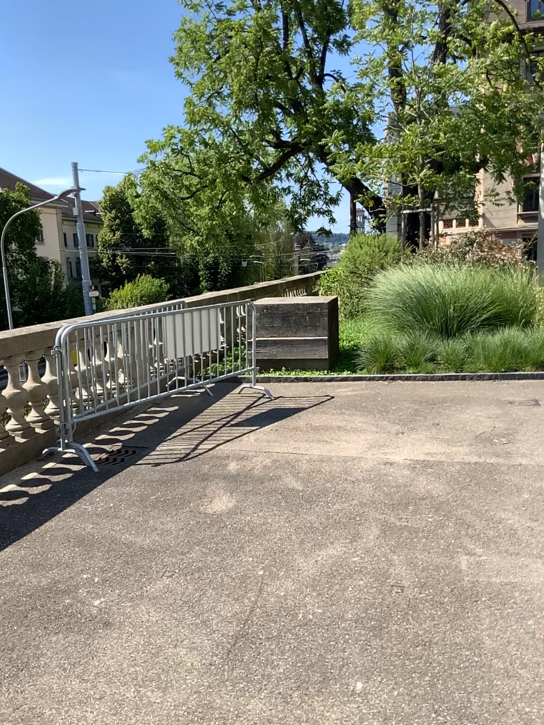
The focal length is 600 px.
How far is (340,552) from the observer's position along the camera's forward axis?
3.14 metres

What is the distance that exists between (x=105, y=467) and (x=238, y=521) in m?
1.59

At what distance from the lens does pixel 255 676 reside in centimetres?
223

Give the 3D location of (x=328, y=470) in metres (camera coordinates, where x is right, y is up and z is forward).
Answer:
(0.42, -0.83, 4.34)

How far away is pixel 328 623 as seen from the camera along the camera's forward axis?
8.32ft

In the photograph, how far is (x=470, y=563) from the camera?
2922 millimetres

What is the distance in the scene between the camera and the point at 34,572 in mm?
3162

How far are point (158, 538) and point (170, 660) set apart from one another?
1.14m

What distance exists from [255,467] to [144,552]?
1385 mm

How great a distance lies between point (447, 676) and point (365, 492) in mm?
1728

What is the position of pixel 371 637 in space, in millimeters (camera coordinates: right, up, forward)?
(403, -1136, 2420)

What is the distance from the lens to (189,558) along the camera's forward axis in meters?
3.20

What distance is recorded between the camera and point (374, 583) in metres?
2.82

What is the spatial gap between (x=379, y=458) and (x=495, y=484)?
0.90 meters

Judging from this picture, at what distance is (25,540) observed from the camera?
3535mm

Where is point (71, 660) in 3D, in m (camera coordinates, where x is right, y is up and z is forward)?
(-0.80, -1.22, 2.40)

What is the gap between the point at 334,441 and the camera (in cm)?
499
